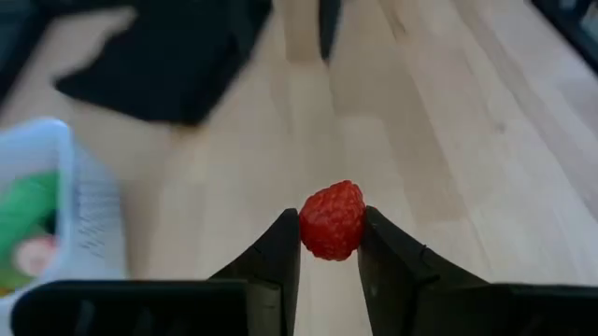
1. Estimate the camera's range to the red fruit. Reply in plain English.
It's 0.094 meters away.
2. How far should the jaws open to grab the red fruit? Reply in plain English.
Looks like 0.020 meters.
